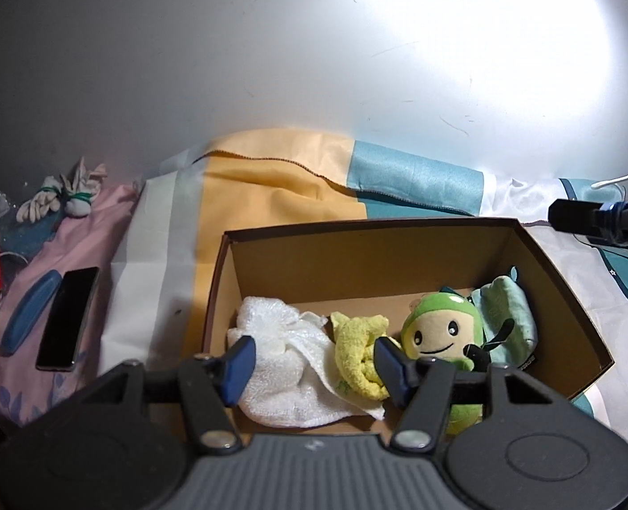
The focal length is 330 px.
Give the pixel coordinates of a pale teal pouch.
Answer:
(507,311)

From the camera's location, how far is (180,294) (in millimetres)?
364

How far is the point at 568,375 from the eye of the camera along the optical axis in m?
0.23

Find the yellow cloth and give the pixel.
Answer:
(358, 354)

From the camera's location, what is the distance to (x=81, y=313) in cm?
36.2

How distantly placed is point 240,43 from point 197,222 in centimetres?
28.2

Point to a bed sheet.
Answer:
[271, 216]

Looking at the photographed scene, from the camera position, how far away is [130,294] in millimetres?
334

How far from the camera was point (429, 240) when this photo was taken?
0.34 metres

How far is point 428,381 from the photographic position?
8.6 cm

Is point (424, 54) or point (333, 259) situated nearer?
point (333, 259)

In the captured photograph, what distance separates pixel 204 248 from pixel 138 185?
0.27 m

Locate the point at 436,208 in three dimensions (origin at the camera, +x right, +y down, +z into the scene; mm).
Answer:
(196, -75, 503)

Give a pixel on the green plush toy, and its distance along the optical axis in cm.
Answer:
[438,336], 26.4 cm

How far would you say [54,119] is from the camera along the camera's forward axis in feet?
1.55

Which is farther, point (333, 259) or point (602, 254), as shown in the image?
point (602, 254)

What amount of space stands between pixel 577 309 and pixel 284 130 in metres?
0.47

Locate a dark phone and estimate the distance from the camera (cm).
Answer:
(68,318), 35.7 cm

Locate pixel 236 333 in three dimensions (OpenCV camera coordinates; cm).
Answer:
(-6.5, 6.5, 26.7)

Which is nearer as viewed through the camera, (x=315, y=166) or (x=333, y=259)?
(x=333, y=259)

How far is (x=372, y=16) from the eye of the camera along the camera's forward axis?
387 mm

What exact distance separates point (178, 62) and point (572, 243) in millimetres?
732

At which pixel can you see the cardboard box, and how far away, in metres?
[561, 305], 0.253 metres
